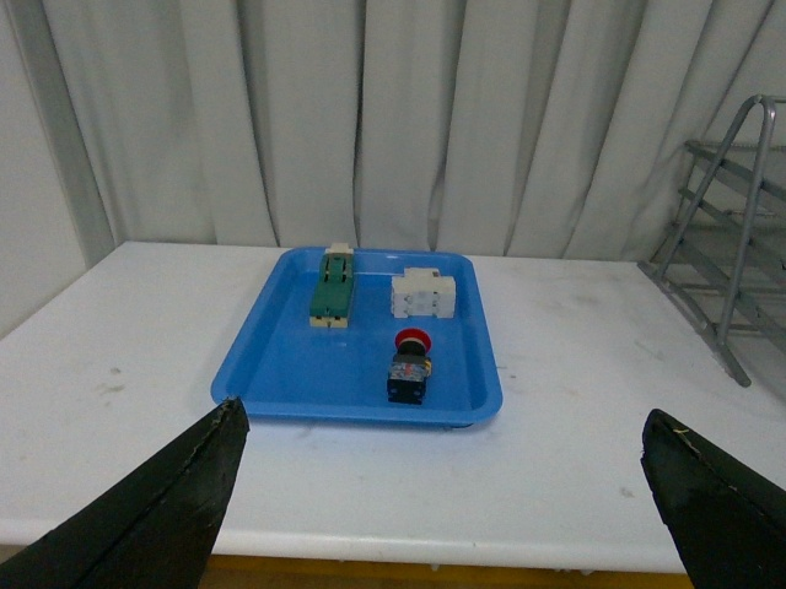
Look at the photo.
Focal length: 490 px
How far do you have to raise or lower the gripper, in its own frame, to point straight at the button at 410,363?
Down by 21.9 cm.
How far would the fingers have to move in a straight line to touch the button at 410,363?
37.3 cm.
